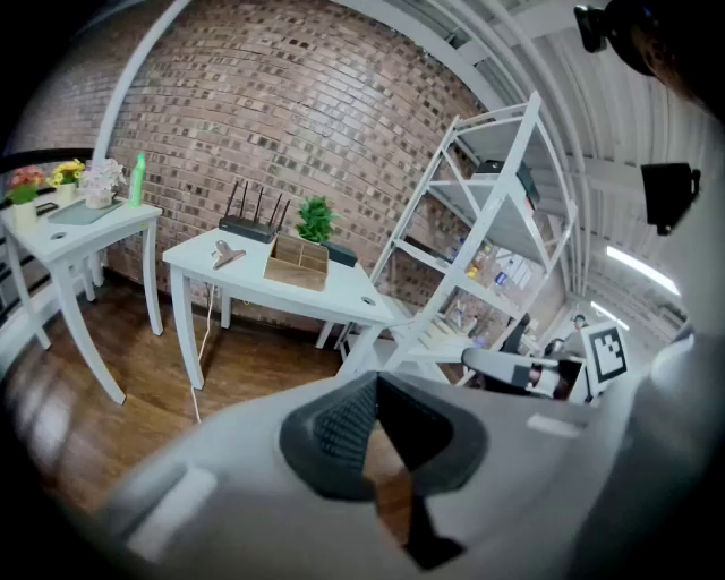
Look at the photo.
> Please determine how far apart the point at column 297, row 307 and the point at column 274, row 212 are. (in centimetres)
58.9
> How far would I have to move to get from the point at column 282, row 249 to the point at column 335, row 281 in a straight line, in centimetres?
25.0
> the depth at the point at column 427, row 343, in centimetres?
82.3
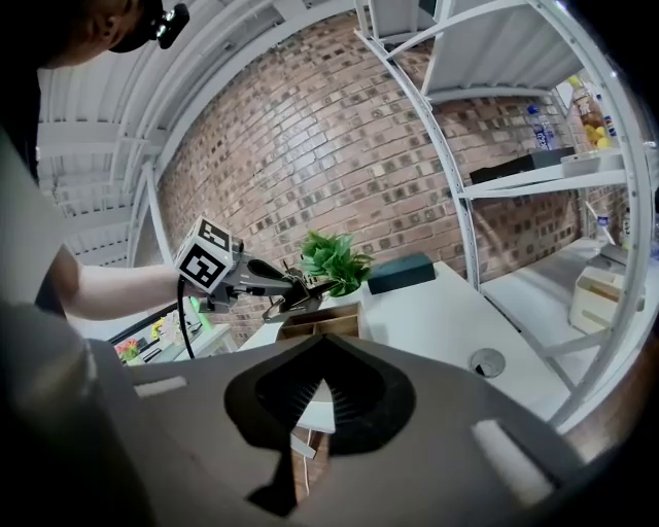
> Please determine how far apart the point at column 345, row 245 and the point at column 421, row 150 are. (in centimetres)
52.4
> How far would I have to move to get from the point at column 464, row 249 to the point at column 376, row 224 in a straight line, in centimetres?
38.0
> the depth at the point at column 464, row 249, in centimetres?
50.7
